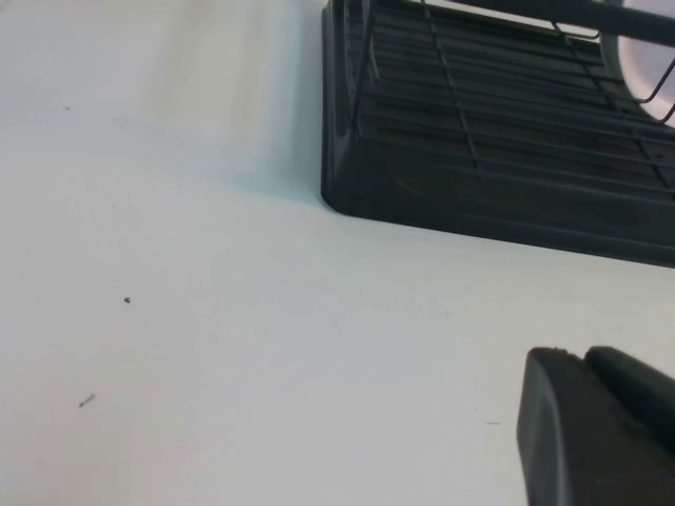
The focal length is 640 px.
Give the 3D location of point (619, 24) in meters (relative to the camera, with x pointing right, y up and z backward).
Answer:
(0.134, 0.110, -0.298)

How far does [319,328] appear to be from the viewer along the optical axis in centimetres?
29.4

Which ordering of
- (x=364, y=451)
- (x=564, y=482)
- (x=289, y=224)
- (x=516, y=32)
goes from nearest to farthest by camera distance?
(x=564, y=482) < (x=364, y=451) < (x=289, y=224) < (x=516, y=32)

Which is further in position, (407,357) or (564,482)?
(407,357)

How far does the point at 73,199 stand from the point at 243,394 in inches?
5.96

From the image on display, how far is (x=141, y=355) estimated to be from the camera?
0.268 m

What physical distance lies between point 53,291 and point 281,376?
11.1 centimetres

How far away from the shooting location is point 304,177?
1.264ft

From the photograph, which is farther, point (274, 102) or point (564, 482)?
point (274, 102)

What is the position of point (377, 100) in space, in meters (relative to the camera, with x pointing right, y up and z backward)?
(0.030, 0.104, -0.411)

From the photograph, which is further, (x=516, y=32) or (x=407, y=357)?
(x=516, y=32)

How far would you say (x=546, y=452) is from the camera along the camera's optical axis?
0.079 meters

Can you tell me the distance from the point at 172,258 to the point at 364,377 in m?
0.113

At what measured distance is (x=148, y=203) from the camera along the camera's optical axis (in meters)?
0.342

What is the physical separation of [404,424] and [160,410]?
97 mm

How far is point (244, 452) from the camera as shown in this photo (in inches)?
9.49

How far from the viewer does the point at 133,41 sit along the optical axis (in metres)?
0.472

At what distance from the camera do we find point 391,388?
0.274m

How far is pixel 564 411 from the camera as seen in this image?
8.8cm

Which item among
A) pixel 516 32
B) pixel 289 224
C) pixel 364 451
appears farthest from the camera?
pixel 516 32

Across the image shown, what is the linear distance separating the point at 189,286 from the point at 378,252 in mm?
103

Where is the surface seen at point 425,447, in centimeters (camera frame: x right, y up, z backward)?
(3.8, -7.4, -25.4)

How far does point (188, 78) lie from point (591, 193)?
0.898 ft
